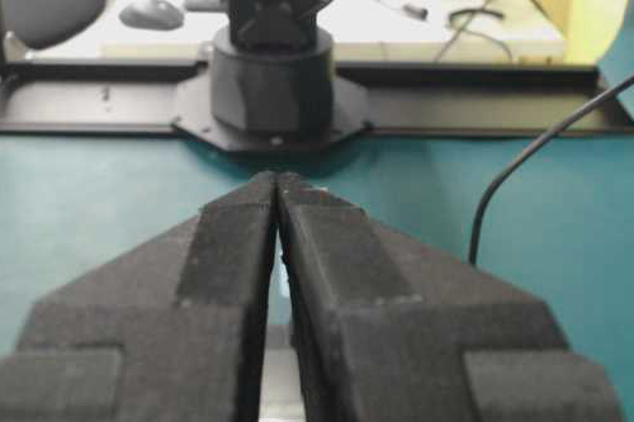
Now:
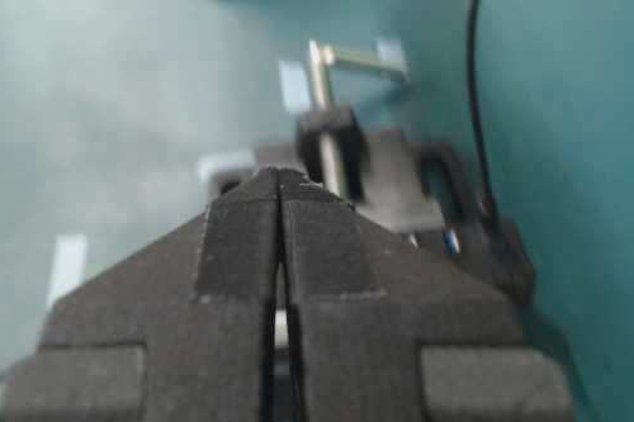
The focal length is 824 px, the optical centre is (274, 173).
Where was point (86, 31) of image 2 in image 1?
[99, 192]
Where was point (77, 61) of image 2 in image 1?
[87, 219]
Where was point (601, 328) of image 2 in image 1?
out of view
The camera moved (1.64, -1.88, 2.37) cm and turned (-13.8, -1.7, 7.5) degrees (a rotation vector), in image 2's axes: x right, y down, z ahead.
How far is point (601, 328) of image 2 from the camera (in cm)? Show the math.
Same point in image 1: out of view, so can't triangulate
Depth by eye ≈ 43.3 cm
